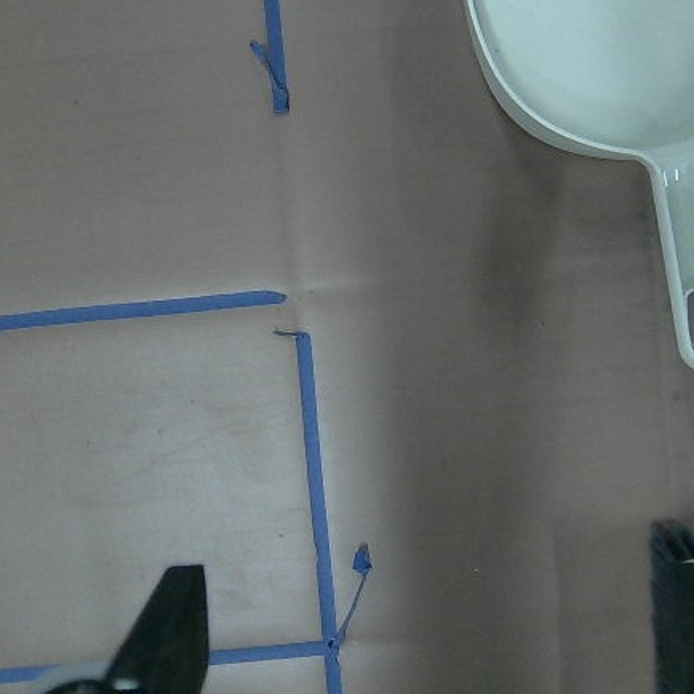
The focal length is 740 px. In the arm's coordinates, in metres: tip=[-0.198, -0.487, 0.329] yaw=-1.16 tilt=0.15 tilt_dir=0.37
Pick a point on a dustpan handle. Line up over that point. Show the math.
Dustpan handle: at (691, 250)
Going straight down, the gripper lands at: (402, 417)
Offset right in the picture: about 0.165 m
Offset up in the picture: about 0.098 m
Picture right, in the arm's axes = (cos(yaw), sin(yaw)) = (cos(-1.16), sin(-1.16)) = (0.399, -0.917)
Picture up, in the arm's axes = (-sin(yaw), cos(yaw)) = (0.917, 0.399)
Move = offset right * picture right + offset up * picture up = 0.165 * (0.399, -0.917) + 0.098 * (0.917, 0.399) = (0.156, -0.112) m
New position = tip + move = (-0.198, -0.487) + (0.156, -0.112) = (-0.042, -0.599) m
Length of the move = sqrt(0.156^2 + (-0.112)^2) = 0.192 m
Lined up before the move (within 0.02 m)? 0.192 >= 0.02, so no
